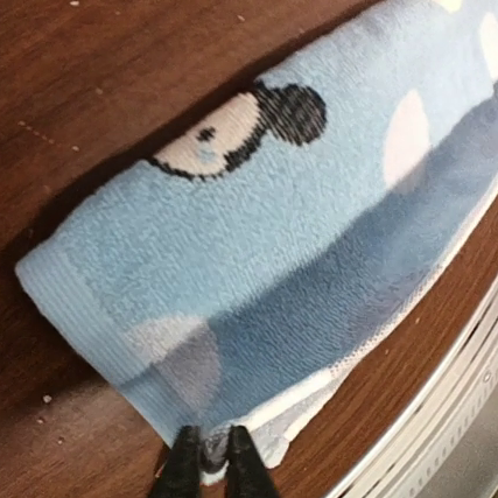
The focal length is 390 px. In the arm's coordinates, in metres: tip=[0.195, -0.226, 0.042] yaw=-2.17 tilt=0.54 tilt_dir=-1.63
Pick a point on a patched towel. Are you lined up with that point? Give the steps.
Patched towel: pixel (229, 275)
Where the gripper would land: (183, 408)
Offset right in the image ≈ 0.018 m
Offset up in the image ≈ 0.038 m
Image right, in the arm's axes = (cos(yaw), sin(yaw)) = (cos(-2.17), sin(-2.17)) = (-0.564, -0.826)
Image up, in the arm's axes = (-sin(yaw), cos(yaw)) = (0.826, -0.564)
Move = offset right × image right + offset up × image up = 0.018 × (-0.564, -0.826) + 0.038 × (0.826, -0.564) = (0.021, -0.036) m
Target = tip + move = (0.195, -0.226) + (0.021, -0.036) = (0.216, -0.262) m
Distance to move = √(0.021² + (-0.036)²) = 0.042 m
Lined up (within 0.02 m)? 0.042 ≥ 0.02, so no
